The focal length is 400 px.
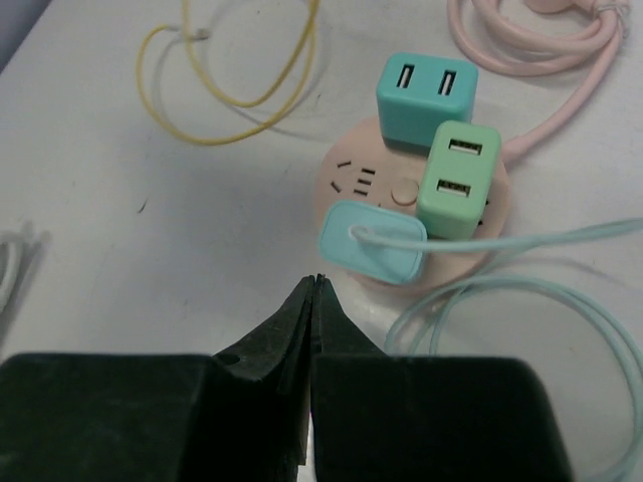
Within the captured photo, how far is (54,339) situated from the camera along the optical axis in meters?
0.268

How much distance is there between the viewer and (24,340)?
0.274m

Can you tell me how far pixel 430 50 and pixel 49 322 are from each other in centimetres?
31.8

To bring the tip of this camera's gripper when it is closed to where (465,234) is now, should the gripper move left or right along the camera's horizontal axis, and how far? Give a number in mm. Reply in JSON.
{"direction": "right", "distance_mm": 62}

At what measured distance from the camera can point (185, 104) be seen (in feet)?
0.960

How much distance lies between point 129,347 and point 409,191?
0.661ft

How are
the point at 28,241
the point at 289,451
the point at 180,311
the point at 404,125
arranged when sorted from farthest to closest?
1. the point at 28,241
2. the point at 180,311
3. the point at 404,125
4. the point at 289,451

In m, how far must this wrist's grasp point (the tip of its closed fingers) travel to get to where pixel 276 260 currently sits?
0.098

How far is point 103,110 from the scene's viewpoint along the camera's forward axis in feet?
1.022

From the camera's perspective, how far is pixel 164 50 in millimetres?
312

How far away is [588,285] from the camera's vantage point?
0.653ft

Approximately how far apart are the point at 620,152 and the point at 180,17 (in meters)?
0.327

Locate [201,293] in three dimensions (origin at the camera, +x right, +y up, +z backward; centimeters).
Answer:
(-8.1, -3.5, -25.0)

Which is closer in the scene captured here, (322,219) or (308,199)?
(322,219)

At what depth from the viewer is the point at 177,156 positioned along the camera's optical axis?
28.2cm

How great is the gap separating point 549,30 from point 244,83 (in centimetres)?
20.1

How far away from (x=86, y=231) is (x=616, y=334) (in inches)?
13.19

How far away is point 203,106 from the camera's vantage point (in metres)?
0.288

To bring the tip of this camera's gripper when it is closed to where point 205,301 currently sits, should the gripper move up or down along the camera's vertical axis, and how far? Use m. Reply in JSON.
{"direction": "down", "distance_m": 0.021}

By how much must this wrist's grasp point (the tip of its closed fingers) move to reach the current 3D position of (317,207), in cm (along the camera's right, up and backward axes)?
(-0.1, 3.6, -6.8)

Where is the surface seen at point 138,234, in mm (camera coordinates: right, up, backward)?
(-133, 3, -273)

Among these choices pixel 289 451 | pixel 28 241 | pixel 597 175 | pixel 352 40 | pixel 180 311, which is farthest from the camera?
pixel 28 241

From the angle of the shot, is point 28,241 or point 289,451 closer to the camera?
point 289,451

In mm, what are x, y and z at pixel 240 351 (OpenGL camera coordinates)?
(-18, -23, -80)

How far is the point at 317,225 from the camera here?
0.217 m

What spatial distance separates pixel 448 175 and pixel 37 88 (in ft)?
1.201

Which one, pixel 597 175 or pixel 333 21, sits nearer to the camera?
pixel 597 175
